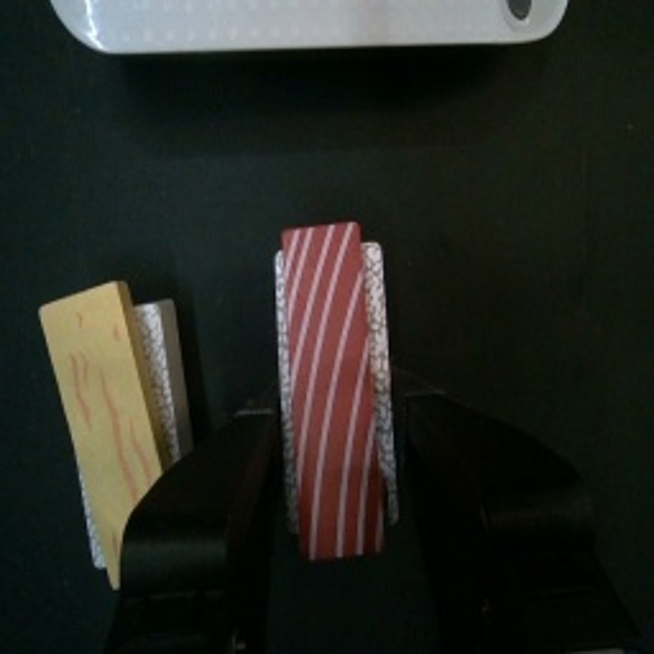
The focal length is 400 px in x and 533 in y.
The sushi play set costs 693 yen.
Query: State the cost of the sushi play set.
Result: 693 yen
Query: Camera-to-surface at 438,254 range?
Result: 16.1 centimetres
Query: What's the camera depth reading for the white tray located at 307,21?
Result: 12.7 centimetres
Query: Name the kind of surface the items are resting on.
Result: a plain black surface
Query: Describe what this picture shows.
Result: A black two-fingered gripper is positioned around a red-and-white striped toy sushi piece, with a yellow-topped one to its left and the edge of a white object at the top.
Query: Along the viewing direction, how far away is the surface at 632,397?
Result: 17.5 centimetres
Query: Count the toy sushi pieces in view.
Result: two
